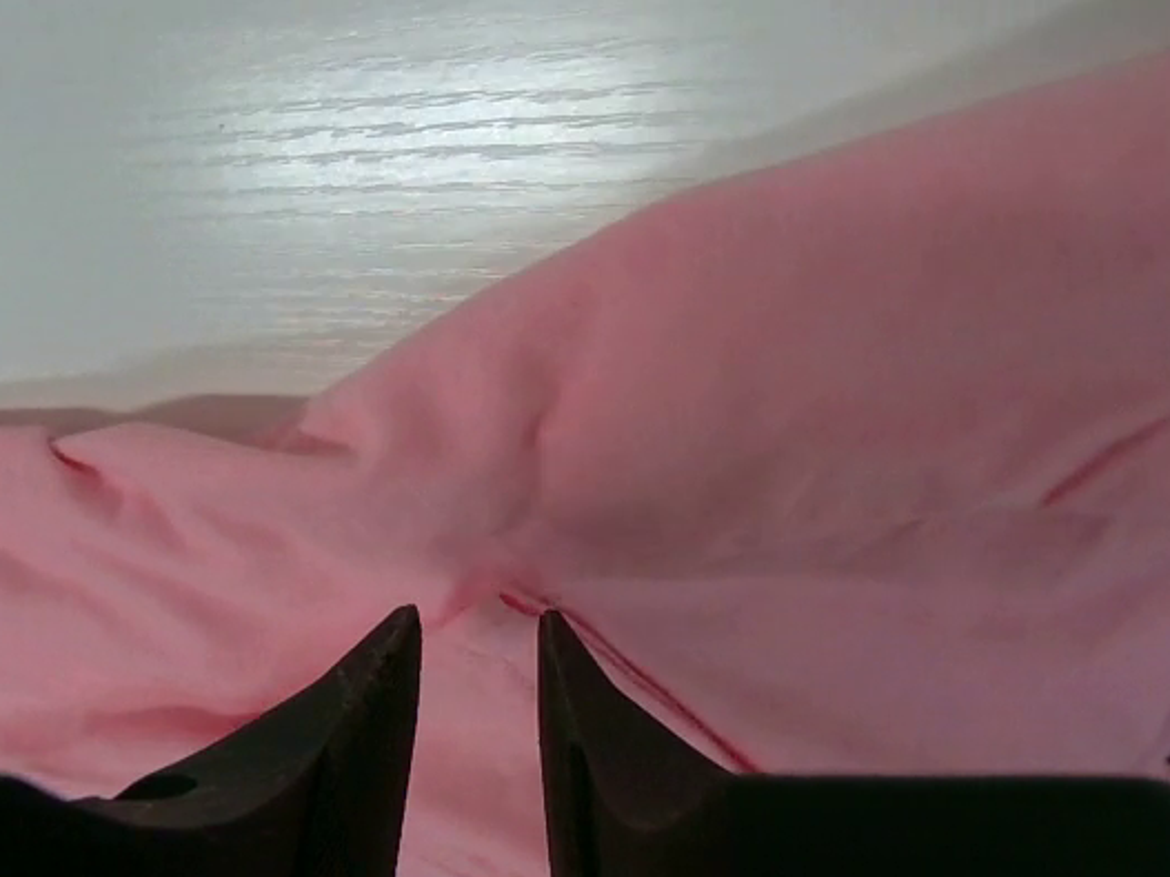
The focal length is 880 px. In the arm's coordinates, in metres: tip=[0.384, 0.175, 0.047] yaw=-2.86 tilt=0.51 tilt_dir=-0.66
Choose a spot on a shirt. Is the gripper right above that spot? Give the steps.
Shirt: pixel (846, 391)
Spot straight below the gripper: (517, 567)
Gap right in the picture ≈ 0.053 m
Gap up in the picture ≈ 0.040 m
Picture right, in the arm's axes = (cos(yaw), sin(yaw)) = (cos(-2.86), sin(-2.86)) = (-0.961, -0.278)
Picture up, in the arm's axes = (-sin(yaw), cos(yaw)) = (0.278, -0.961)
Move = gap right · picture right + gap up · picture up = 0.053 · (-0.961, -0.278) + 0.040 · (0.278, -0.961) = (-0.040, -0.053) m
Target = tip + move = (0.384, 0.175) + (-0.040, -0.053) = (0.344, 0.122) m
Distance to move = √((-0.040)² + (-0.053)²) = 0.066 m
Lined up (within 0.02 m)? 0.066 ≥ 0.02, so no
